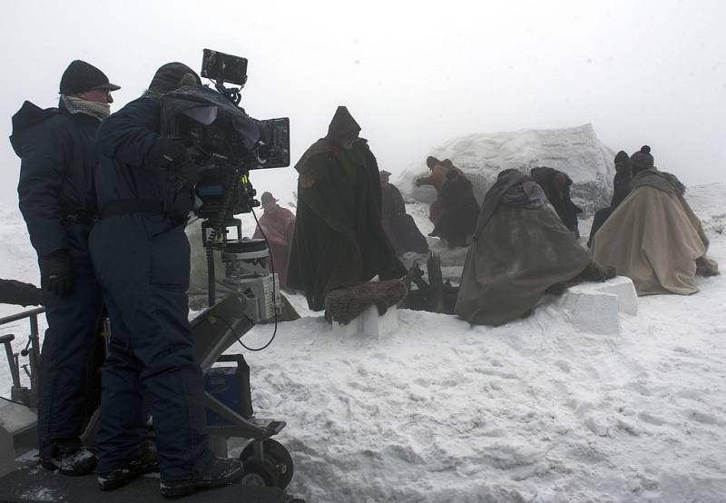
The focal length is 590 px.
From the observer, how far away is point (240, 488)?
7.46 feet

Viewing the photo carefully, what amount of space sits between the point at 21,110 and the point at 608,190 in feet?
27.7

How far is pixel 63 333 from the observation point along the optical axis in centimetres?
259

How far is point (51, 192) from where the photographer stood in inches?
102

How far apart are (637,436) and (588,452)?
0.31 metres

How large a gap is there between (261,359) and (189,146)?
2436mm

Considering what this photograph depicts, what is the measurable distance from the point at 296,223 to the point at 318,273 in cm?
50

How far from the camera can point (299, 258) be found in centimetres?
511

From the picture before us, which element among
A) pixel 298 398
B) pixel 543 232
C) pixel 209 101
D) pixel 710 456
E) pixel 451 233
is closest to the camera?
pixel 209 101

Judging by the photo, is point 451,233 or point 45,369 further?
point 451,233

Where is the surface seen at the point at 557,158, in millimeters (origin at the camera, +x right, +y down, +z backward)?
(3049, -1457, -9281)

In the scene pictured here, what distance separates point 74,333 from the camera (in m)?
2.60

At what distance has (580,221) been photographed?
29.2 ft

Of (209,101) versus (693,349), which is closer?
(209,101)

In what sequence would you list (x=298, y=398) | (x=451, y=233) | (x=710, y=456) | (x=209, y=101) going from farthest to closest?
(x=451, y=233), (x=298, y=398), (x=710, y=456), (x=209, y=101)

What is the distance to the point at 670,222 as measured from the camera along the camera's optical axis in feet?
19.1

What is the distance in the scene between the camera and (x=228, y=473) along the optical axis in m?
2.32

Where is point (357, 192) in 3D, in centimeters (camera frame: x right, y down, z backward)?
(-5, -51, -506)

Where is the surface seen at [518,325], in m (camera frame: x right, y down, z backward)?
(1.20, 0.57, -4.55)

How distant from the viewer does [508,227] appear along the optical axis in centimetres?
494

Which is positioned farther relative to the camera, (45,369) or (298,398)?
(298,398)

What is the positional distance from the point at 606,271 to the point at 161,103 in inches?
147

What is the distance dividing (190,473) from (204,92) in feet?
4.88
